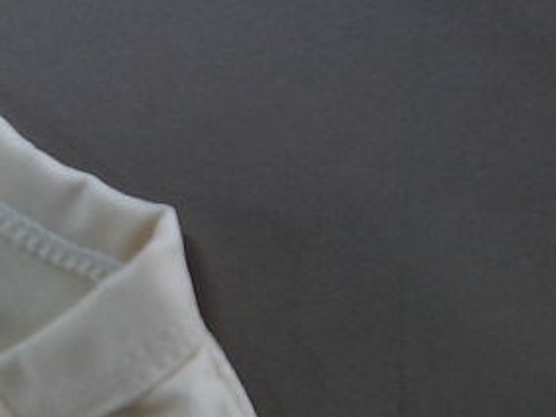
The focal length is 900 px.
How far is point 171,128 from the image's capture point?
0.510ft

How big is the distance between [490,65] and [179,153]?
0.053m

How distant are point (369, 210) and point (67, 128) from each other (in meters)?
0.054

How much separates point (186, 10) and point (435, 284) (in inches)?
2.46

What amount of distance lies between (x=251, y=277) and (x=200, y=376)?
0.019 meters

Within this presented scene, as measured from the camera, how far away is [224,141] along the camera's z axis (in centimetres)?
15.5

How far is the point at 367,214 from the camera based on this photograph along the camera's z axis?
0.152m

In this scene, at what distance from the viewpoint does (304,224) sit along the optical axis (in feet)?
0.500

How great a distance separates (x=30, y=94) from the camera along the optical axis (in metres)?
0.159

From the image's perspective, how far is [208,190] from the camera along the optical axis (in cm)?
15.4

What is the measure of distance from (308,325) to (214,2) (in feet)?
0.188

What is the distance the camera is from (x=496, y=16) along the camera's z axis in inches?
5.99

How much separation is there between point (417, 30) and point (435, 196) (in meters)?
0.028

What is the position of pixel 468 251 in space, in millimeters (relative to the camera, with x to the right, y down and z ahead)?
(30, 7, 150)

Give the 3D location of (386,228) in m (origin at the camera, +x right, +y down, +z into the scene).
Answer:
(0.018, 0.003, 0.151)

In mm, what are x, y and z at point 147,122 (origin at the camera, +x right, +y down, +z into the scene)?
(-23, -15, 156)

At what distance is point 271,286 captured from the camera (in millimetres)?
152

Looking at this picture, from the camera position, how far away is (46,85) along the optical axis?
15.8cm
